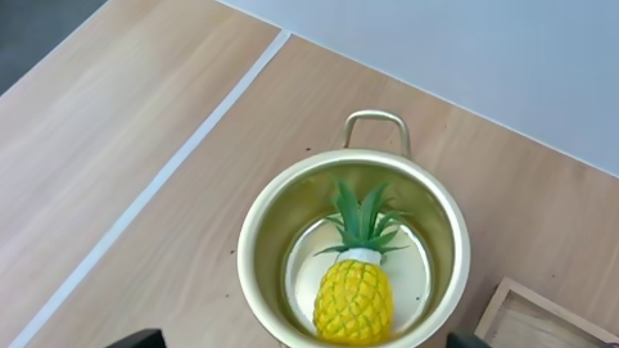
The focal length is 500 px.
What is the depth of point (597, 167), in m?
0.456
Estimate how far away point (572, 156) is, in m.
0.463
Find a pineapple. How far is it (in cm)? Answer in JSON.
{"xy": [355, 298], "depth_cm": 35.3}
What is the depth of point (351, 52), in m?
0.520
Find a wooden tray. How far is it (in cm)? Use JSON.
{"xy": [543, 339], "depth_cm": 38.3}
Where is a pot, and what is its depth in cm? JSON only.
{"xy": [284, 234], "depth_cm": 41.1}
